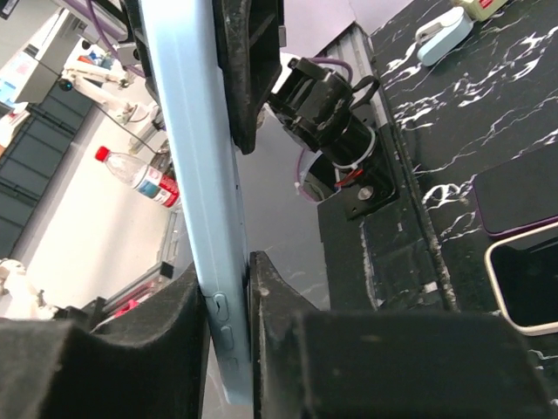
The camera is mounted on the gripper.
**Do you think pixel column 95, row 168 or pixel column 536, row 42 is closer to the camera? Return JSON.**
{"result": "pixel column 536, row 42"}

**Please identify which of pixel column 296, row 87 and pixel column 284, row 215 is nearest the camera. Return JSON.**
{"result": "pixel column 296, row 87"}

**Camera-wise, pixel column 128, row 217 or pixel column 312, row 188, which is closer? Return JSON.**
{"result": "pixel column 312, row 188"}

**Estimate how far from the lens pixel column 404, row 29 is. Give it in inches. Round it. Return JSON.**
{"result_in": 23}

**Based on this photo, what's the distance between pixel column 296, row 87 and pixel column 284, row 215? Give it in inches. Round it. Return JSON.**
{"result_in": 8}

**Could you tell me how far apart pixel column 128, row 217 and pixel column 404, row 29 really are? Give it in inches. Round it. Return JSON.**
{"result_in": 81}

